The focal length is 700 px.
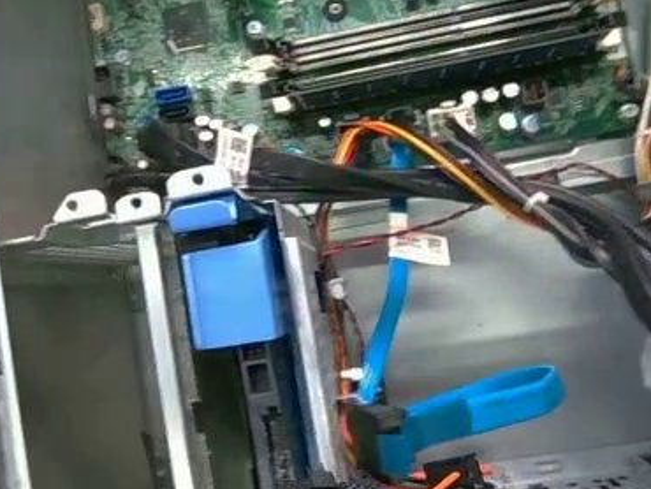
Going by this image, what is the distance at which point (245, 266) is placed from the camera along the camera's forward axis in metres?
0.185

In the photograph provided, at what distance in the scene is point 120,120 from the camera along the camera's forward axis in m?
0.335

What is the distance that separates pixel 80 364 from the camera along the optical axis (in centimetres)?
26.7

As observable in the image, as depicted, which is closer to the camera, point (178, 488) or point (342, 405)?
point (178, 488)

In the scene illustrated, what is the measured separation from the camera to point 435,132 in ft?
0.982

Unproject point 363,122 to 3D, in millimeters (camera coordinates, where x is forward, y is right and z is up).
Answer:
(295, 15, 51)

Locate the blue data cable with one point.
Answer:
[474, 403]

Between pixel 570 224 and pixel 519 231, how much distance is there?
78 mm

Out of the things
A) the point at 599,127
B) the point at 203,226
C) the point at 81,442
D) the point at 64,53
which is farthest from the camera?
the point at 599,127

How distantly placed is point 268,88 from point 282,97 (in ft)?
0.036

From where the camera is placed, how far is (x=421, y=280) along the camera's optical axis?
1.115ft

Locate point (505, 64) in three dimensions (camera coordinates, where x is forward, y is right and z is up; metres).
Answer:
(0.303, 0.077, 0.077)

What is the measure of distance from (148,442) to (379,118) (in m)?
0.187

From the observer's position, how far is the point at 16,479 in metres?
0.176

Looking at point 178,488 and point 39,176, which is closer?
point 178,488

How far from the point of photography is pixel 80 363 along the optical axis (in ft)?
0.877

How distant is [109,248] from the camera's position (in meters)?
0.265

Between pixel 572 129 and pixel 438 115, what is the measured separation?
65 millimetres
